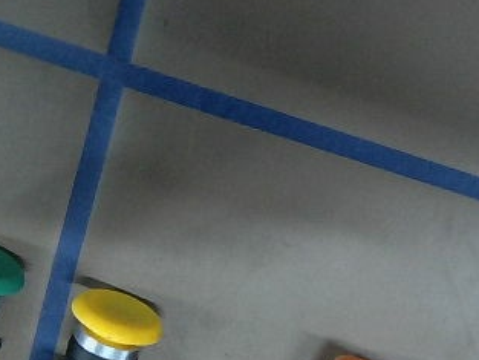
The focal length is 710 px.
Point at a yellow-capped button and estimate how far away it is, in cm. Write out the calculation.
Position in the image: (118, 320)
Endpoints: (75, 298), (158, 340)
Apparent size = sqrt((158 - 75)**2 + (340 - 298)**2) = 93 px
Real size ~ 3.8 cm
Depth = focal length * real size / apparent size = 710 * 3.8 / 93 = 29.0 cm
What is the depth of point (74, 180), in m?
0.303
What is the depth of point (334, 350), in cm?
32.9
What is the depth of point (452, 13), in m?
0.302
